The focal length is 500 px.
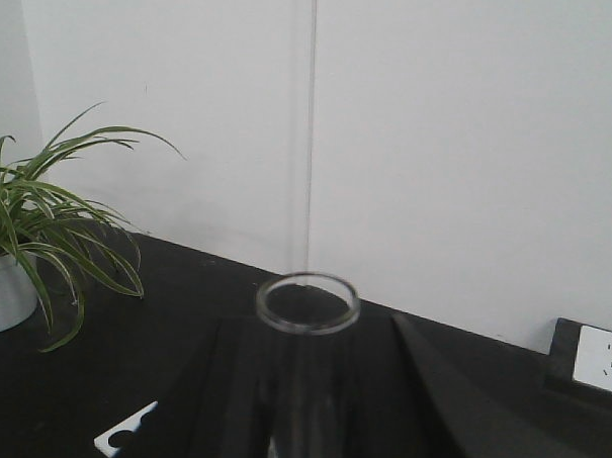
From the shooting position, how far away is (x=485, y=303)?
79.9 cm

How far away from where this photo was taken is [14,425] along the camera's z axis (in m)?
0.601

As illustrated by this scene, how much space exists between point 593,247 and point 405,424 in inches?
28.49

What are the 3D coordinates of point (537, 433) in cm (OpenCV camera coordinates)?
(3.3, 2.9, 7.3)

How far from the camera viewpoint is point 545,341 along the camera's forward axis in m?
0.771

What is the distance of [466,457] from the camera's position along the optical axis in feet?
0.214

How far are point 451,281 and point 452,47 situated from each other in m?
0.361

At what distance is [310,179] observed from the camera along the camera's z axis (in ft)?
2.899

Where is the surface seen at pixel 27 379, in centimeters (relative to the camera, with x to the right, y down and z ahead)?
(-37.1, 20.1, 67.5)

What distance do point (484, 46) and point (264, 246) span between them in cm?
52.6

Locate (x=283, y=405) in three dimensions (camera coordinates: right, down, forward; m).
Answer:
(-0.004, 0.032, 0.092)

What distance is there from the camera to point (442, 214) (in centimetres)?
78.6

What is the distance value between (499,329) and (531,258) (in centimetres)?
13.3

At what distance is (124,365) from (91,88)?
0.658 metres

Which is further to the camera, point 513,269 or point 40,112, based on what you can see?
point 40,112

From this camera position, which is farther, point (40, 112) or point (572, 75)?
point (40, 112)

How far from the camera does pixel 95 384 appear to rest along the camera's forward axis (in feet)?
2.204

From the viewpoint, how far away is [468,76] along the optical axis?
0.704 m

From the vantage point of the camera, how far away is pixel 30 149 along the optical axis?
1202mm

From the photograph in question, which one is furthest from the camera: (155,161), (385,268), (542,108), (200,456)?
(155,161)

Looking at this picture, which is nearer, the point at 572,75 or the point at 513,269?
the point at 572,75

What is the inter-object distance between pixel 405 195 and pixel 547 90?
0.250 m

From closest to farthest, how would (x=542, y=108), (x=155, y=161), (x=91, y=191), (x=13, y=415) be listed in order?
(x=13, y=415)
(x=542, y=108)
(x=155, y=161)
(x=91, y=191)
